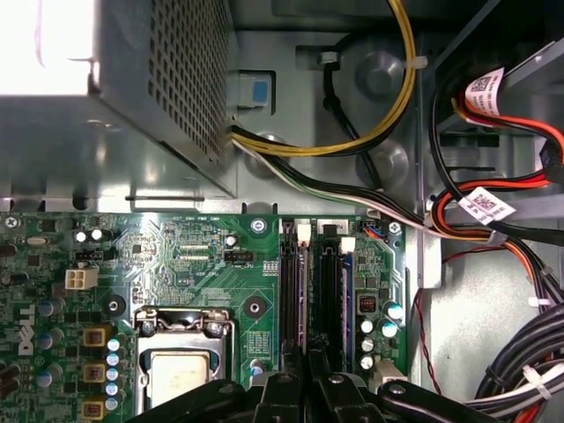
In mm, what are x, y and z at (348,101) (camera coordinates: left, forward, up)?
(-39, 200, 66)

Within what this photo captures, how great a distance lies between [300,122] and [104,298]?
14.5cm

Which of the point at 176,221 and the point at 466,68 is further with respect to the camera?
the point at 176,221

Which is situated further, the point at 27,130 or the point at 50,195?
the point at 50,195

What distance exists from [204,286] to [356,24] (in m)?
0.167

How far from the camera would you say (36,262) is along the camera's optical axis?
0.607 ft

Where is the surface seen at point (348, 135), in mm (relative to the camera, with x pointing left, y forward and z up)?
(-38, 198, 46)

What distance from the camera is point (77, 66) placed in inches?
1.84

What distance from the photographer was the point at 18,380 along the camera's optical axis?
0.599 ft

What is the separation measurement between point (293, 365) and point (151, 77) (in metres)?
0.093

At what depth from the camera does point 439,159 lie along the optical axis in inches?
5.25

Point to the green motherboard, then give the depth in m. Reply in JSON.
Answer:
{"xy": [193, 256], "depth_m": 0.186}

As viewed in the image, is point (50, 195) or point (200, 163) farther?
point (50, 195)

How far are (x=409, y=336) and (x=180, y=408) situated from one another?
0.482ft

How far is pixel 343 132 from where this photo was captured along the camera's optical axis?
0.199m

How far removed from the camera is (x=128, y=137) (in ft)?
0.224

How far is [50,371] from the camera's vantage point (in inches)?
7.14

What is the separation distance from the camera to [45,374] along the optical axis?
181 mm
